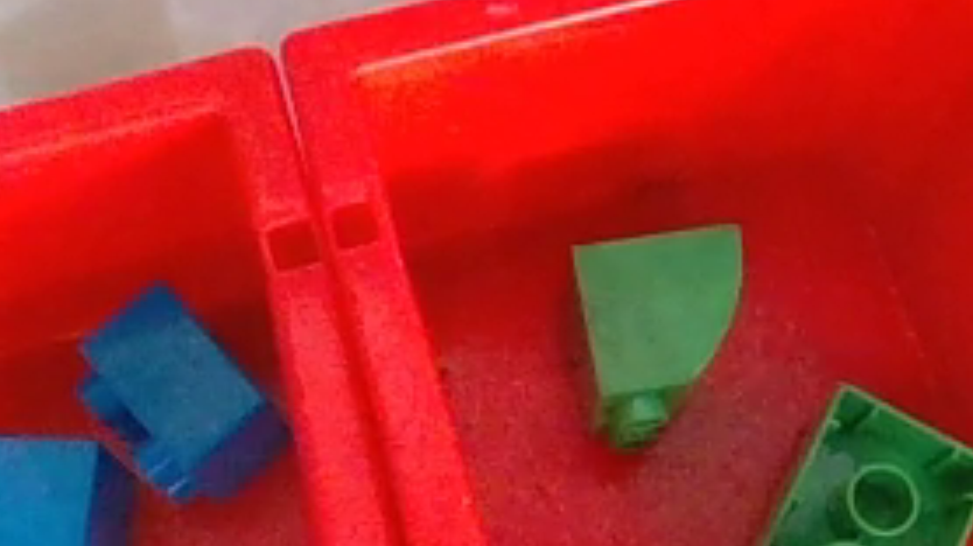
> Imagine a barrier running down the left edge of the frame. Which would be nearer to it sideways, the blue brick at column 12, row 523 or the green lego at column 659, row 295? Format: JSON
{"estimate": "the blue brick"}
> If the blue brick at column 12, row 523 were slid straight toward the green brick at column 883, row 488, would it move right or left across the image? Format: JSON
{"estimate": "right"}
> If you traced a finger across the picture starting from its left side, would it hit the green brick at column 883, row 488 after the green lego at column 659, row 295? Format: JSON
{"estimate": "yes"}
